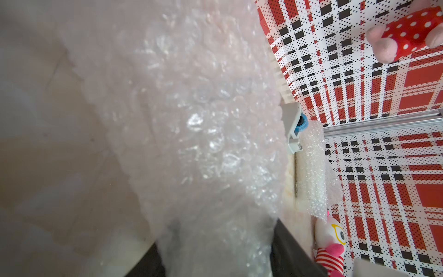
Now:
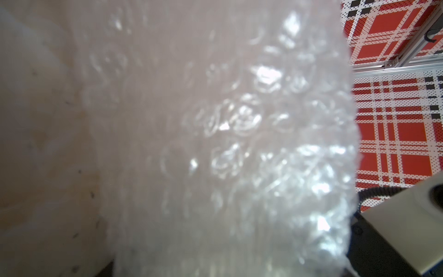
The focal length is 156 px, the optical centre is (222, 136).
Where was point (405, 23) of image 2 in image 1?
out of view
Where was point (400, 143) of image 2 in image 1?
out of view
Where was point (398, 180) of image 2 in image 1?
out of view
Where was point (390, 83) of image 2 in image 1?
out of view
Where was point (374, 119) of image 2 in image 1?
out of view
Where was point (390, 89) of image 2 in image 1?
out of view
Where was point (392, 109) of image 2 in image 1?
out of view
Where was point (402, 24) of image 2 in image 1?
out of view
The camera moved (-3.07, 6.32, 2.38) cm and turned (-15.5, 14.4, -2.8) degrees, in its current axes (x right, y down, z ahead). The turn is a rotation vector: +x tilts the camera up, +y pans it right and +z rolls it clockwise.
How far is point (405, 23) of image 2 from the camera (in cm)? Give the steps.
In image 1: out of view, so can't triangulate
Depth ≈ 45.3 cm
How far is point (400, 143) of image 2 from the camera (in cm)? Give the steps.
In image 1: out of view, so can't triangulate
Depth ≈ 54.3 cm
